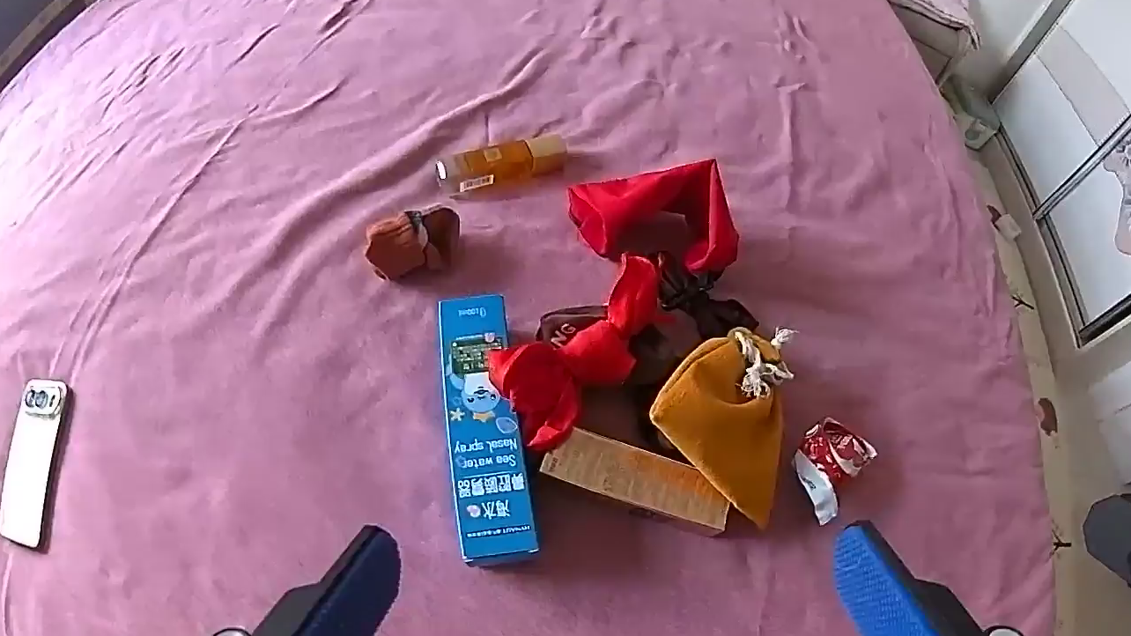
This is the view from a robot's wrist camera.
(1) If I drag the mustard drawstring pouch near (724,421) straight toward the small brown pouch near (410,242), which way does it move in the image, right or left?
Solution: left
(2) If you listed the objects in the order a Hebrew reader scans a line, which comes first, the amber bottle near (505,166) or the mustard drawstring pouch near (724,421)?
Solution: the mustard drawstring pouch
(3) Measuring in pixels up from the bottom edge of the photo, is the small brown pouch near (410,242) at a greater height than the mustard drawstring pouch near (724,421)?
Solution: yes
